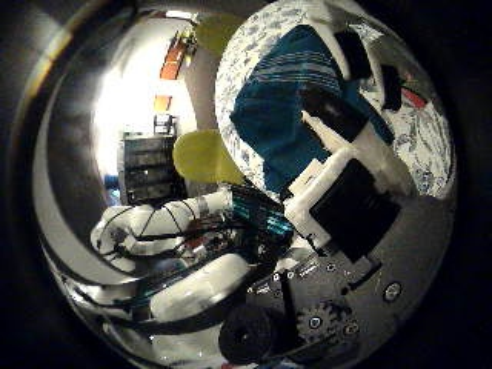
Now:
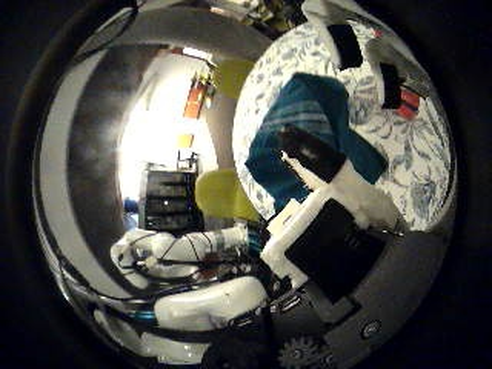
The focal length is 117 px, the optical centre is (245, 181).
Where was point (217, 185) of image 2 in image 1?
[197, 146]
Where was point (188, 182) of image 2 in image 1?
[166, 147]
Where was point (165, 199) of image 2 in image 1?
[144, 168]
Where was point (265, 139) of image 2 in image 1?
[256, 88]
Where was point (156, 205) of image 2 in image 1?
[135, 176]
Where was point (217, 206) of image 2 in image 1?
[198, 170]
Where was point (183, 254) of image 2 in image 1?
[164, 226]
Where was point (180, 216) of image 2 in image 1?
[162, 185]
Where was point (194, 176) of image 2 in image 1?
[172, 139]
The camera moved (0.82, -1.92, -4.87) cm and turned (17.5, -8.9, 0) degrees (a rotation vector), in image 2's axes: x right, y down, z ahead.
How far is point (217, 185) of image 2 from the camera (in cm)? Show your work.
In image 1: (197, 146)
Lens distortion: small
With the camera's turn undone = (197, 146) rotated by (-17.5, 8.9, 0) degrees = (219, 184)
Shift in x = 219 - 217 = 2 px, too small to triangulate
Depth ~ 107.7 cm
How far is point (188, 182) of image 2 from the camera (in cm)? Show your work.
In image 1: (166, 147)
Lens distortion: too large to triangulate
Depth ~ 392.7 cm
